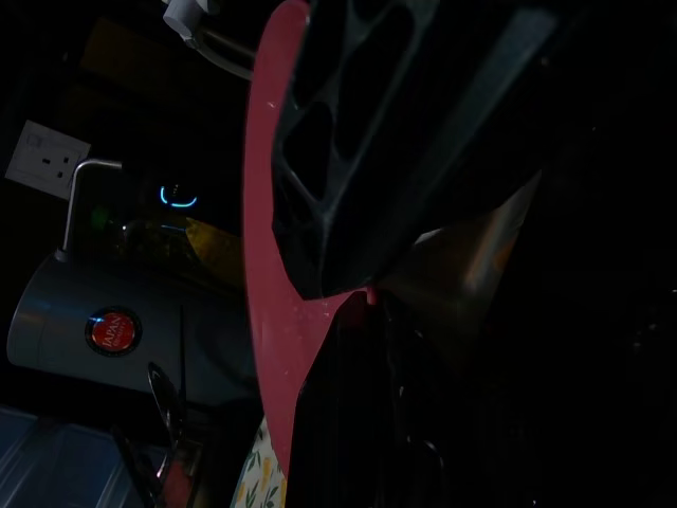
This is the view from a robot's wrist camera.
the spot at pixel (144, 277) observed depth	45.1 cm.
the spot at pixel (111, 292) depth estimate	42.4 cm.
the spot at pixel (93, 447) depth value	51.0 cm.
